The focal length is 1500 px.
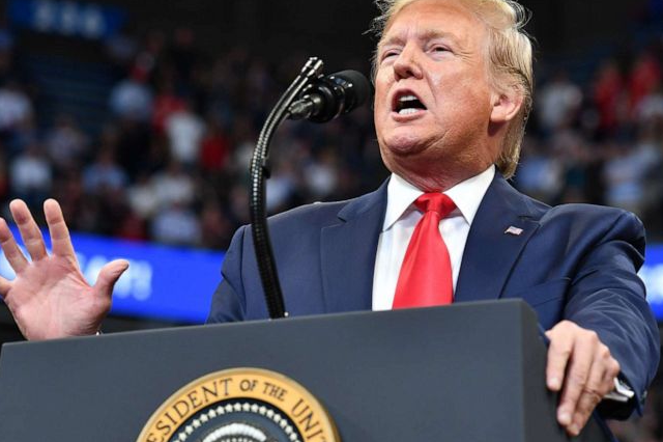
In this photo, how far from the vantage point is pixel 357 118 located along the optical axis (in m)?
14.0

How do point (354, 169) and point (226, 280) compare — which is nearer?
point (226, 280)

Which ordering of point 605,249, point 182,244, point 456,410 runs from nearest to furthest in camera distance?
point 456,410, point 605,249, point 182,244

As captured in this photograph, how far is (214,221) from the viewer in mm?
11500

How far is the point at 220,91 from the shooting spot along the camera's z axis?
1371 centimetres

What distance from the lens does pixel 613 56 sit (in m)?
14.6

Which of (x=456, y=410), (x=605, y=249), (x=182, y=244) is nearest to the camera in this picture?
(x=456, y=410)

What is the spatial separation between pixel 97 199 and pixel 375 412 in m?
10.1

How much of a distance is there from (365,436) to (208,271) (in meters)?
9.84

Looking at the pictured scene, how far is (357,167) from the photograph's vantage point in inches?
520

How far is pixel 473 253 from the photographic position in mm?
1888

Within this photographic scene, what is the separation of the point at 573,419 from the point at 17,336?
10.2 m

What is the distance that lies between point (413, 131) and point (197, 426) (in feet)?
2.28

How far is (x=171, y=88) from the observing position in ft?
43.8

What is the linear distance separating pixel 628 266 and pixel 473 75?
1.16 ft

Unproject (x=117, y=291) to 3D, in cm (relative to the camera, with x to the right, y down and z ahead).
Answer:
(-158, 52, 1100)

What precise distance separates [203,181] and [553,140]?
2.95 m

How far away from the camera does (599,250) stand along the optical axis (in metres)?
1.92

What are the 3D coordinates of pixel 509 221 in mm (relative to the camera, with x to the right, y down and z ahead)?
(230, 1, 1951)

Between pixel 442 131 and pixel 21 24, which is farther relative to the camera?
pixel 21 24

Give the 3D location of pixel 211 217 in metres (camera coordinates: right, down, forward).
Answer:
(-0.92, -0.03, 11.50)

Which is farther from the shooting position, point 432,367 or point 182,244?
point 182,244

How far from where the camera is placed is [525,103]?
2235 mm
